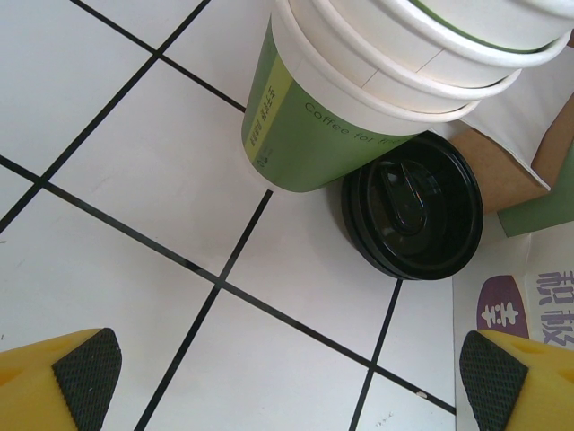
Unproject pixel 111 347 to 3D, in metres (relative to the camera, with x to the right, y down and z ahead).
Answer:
(-0.045, 0.034, 0.092)

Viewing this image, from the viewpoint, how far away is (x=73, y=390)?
7.6 cm

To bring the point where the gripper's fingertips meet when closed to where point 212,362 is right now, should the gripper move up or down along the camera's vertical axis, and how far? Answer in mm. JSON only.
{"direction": "down", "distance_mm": 37}

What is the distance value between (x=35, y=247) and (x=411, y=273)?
0.617ft

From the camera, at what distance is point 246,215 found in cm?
20.1

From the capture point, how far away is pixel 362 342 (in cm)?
20.3

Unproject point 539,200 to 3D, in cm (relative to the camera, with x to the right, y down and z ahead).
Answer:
(17.5, -1.2, 24.1)

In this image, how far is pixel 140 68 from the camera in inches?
8.07

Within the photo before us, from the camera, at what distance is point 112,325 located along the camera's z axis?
16.3cm

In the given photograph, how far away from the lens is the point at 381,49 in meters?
0.094

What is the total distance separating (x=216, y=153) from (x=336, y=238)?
88 mm

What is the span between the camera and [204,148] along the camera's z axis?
0.670 feet

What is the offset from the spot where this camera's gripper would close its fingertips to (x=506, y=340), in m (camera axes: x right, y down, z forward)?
(0.050, -0.005, -0.012)

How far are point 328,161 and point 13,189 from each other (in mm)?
148

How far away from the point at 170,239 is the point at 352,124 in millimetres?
111

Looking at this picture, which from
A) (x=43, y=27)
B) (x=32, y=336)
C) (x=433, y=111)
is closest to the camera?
(x=433, y=111)

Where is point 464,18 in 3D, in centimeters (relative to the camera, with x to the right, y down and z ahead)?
(4.1, -4.5, 8.0)

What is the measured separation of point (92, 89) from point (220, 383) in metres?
0.169

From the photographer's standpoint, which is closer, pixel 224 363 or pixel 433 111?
pixel 433 111

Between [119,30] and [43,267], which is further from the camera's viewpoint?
[119,30]

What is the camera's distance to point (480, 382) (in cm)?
8.6

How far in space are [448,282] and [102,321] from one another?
0.208m

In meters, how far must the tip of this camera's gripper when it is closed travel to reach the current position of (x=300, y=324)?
0.103

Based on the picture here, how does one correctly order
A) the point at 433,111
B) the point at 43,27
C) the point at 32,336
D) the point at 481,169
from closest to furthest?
the point at 433,111
the point at 32,336
the point at 43,27
the point at 481,169

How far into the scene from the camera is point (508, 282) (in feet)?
0.642

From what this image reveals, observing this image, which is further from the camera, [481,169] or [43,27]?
[481,169]

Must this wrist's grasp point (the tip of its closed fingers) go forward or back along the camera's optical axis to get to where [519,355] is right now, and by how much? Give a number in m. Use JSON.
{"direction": "back", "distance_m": 0.018}
